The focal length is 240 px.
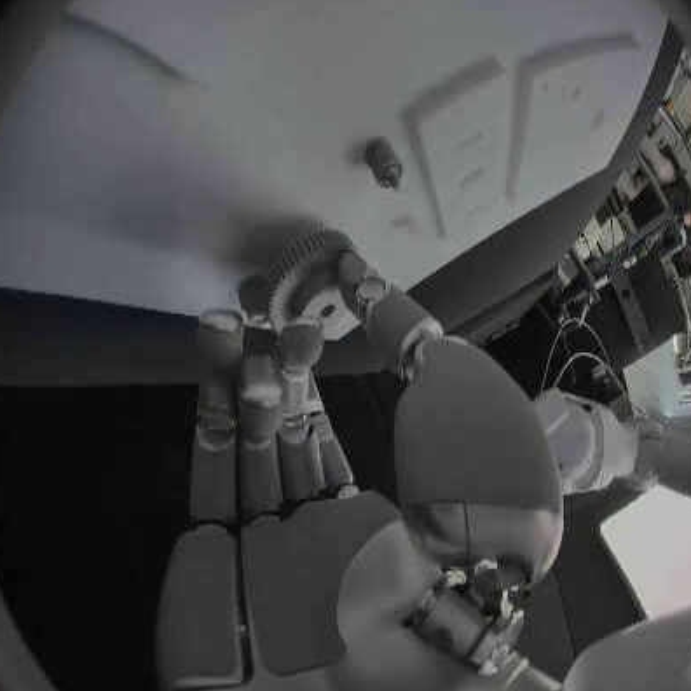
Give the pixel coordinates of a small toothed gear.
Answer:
[304,271]

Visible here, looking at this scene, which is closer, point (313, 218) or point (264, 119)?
point (264, 119)

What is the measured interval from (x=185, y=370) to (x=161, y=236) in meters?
0.157

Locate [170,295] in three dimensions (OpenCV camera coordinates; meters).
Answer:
(-0.106, -0.025, 0.119)

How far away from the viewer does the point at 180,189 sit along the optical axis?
0.248 feet

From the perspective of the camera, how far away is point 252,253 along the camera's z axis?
0.126m

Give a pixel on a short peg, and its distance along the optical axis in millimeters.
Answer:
[383, 159], 92 millimeters

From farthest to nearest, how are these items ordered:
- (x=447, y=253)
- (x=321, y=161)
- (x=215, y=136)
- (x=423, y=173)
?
1. (x=447, y=253)
2. (x=423, y=173)
3. (x=321, y=161)
4. (x=215, y=136)

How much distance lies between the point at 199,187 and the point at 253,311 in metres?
0.071

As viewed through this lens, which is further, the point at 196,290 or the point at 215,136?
the point at 196,290

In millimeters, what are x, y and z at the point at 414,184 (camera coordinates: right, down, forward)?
(40, -77, 124)

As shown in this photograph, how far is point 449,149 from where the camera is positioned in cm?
9.9

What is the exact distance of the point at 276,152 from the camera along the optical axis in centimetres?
8.3

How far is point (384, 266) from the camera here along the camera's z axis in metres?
0.194

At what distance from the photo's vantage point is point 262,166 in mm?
86

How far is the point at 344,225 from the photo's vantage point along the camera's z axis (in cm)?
13.7

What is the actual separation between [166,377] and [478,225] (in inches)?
12.77

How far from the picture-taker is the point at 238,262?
4.97 inches

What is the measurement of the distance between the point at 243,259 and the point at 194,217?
38 mm
